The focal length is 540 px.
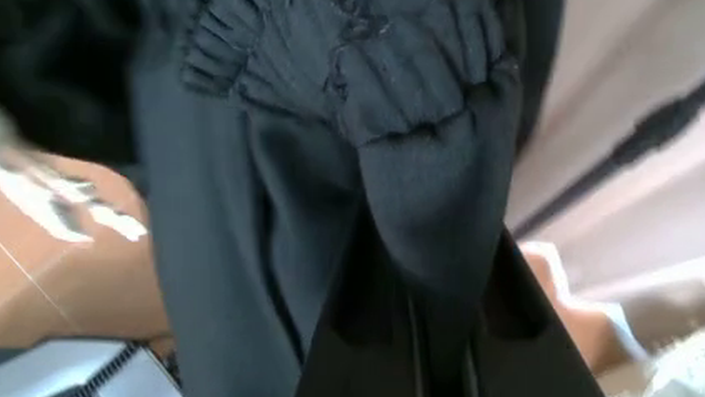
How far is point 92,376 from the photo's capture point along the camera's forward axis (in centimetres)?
86.0

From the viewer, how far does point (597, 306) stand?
1246mm

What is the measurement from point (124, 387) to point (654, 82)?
2.976 feet

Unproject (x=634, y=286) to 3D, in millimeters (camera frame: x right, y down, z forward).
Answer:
(561, 175, 1036)

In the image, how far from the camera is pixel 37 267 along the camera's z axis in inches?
45.38

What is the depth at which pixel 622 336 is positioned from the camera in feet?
3.99

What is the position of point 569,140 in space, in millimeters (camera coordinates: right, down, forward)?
(377, -100, 915)

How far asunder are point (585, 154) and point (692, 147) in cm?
15.9

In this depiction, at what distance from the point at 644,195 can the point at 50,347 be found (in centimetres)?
103.1

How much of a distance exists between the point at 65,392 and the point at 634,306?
44.03 inches

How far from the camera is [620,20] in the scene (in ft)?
2.29

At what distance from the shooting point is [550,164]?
39.22 inches

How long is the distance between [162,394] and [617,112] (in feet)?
2.73

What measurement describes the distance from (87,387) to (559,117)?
0.91 metres

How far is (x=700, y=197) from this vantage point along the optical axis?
0.78 metres

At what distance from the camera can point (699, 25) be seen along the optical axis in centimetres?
58.1

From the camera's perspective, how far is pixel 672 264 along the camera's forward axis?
0.87 m

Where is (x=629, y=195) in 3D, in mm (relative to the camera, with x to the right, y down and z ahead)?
(500, -4, 941)
